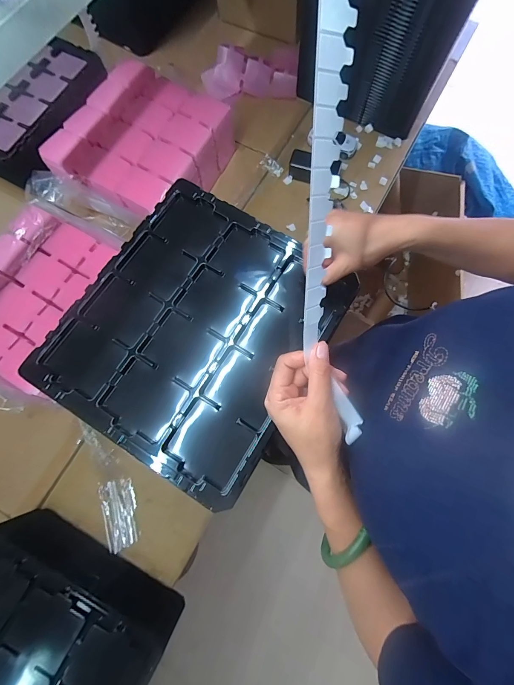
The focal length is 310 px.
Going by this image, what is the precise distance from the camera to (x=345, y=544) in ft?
1.029

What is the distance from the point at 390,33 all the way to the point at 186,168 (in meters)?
0.531

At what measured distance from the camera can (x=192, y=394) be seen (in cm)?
42.6

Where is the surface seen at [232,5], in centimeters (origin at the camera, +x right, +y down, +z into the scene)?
(-6.3, -94.1, 83.0)

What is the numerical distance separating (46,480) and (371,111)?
1155mm

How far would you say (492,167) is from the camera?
1.201 m

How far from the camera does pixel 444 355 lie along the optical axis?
265 mm

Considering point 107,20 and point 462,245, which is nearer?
point 462,245

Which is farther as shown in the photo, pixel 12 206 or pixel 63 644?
pixel 12 206

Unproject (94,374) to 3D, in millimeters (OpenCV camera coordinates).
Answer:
(-244, 47, 499)

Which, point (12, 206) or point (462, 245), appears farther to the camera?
point (12, 206)

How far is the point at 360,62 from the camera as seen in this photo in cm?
68.2

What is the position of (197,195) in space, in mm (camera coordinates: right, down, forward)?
(-90, -233, 488)

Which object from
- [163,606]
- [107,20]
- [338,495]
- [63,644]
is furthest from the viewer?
[107,20]

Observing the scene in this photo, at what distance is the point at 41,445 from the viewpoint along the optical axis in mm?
712

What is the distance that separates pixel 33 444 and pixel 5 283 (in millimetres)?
340

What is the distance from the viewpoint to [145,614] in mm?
529

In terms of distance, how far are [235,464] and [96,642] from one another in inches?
14.00

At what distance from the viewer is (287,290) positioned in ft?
1.492

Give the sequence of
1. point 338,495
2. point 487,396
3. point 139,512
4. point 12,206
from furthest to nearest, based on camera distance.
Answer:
point 12,206 > point 139,512 > point 338,495 > point 487,396

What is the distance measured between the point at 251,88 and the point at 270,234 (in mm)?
633

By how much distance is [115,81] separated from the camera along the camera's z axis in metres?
0.696

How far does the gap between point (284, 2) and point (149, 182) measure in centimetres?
62.8
